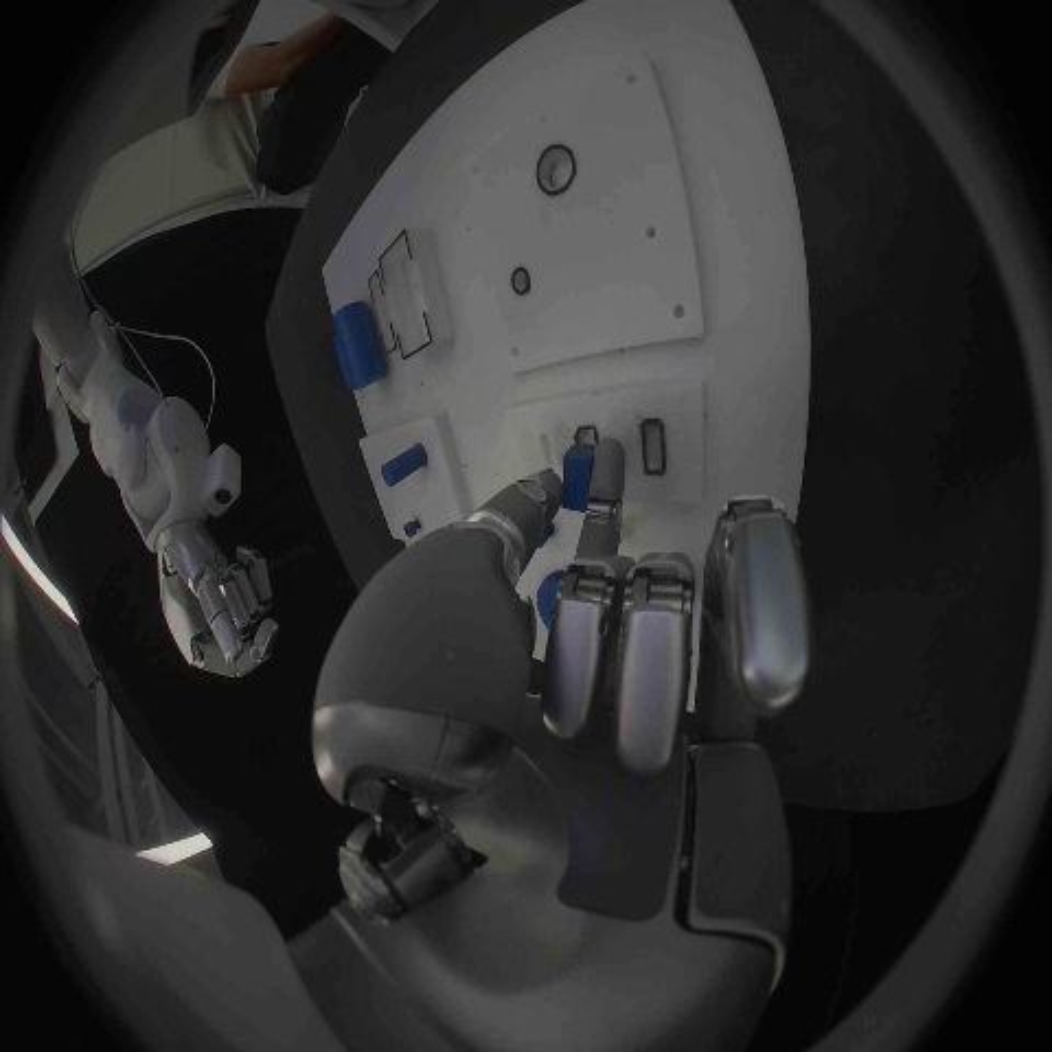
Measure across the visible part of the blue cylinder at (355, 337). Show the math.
Actual size ≈ 5.9 cm
Opposite edges: (346, 306), (369, 384)
Apparent size = √((369 − 346)² + (384 − 306)²) = 81 px
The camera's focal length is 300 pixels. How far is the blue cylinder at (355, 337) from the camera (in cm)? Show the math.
Distance from the camera = focal length × actual size / apparent size = 300 × 5.9 / 81 = 21.9 cm
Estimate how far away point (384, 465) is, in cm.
20.9
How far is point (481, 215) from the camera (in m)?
0.133
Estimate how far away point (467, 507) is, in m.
0.241
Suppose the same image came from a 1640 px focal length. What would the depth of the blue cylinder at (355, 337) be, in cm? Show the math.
Distance from the camera = focal length × actual size / apparent size = 1640 × 5.9 / 81 = 119.5 cm
